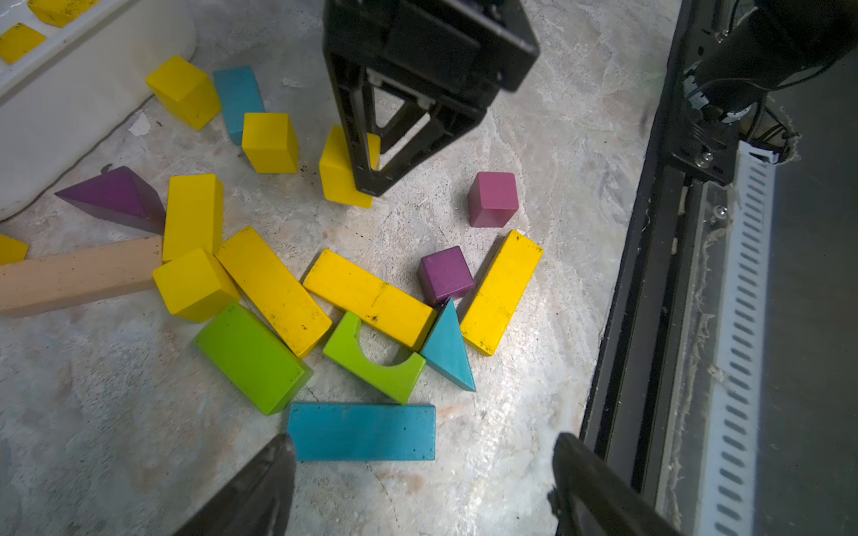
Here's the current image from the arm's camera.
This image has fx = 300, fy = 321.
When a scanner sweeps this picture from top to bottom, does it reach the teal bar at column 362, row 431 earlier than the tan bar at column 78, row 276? no
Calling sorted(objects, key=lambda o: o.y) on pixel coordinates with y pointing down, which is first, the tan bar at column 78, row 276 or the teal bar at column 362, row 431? the tan bar
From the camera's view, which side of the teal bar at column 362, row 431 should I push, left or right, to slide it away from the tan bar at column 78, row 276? left
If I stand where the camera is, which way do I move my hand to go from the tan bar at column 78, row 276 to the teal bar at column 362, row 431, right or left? right
